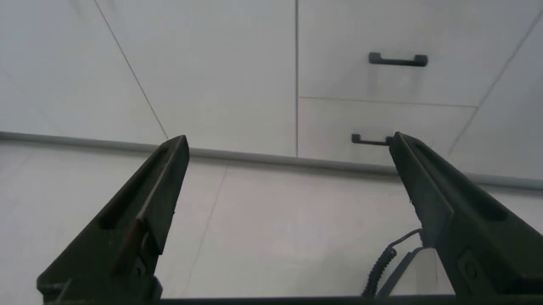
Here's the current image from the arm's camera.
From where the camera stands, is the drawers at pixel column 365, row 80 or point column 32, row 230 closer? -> The drawers at pixel column 365, row 80 sits closer.
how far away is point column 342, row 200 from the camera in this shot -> I'd estimate 81.8 cm.
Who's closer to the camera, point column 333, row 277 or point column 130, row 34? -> Point column 130, row 34 is in front.
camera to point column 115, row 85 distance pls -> Roughly 68.0 cm from the viewpoint.
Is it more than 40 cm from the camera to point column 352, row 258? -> yes
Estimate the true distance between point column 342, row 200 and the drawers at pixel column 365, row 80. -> Around 38.8 cm.
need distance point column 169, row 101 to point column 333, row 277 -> About 60.1 cm, straight-line.
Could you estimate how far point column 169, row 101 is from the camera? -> Estimated at 68.8 cm.
